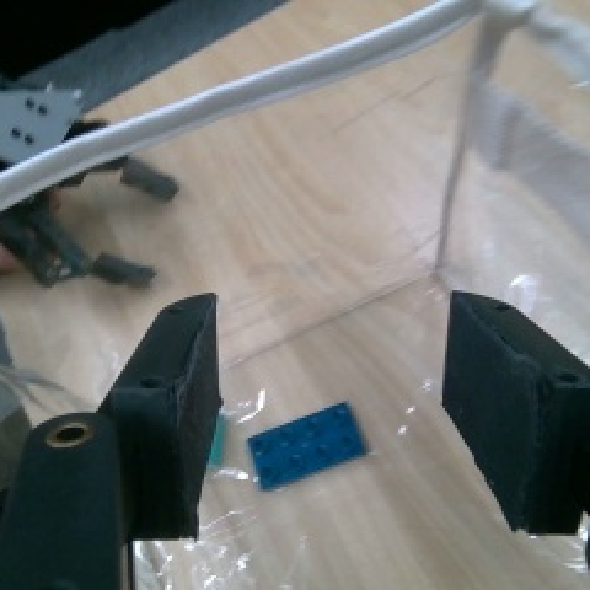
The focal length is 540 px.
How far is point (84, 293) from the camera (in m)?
0.387
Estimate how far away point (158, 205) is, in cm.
41.0
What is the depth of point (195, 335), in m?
0.088
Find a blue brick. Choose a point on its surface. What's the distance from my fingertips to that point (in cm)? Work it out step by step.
Where the fingertips would meet: at (328, 326), depth ≈ 11.2 cm
Blue brick: at (308, 443), depth ≈ 30.6 cm
Ahead = object depth - fingertip depth = 30.6 - 11.2 = 19.4 cm
Right of the fingertips ≈ 0.4 cm
Down from the fingertips ≈ 7.9 cm
Straight-line distance = √(ahead² + right² + down²) = √(19.4² + 0.4² + 7.9²) = 21.0 cm
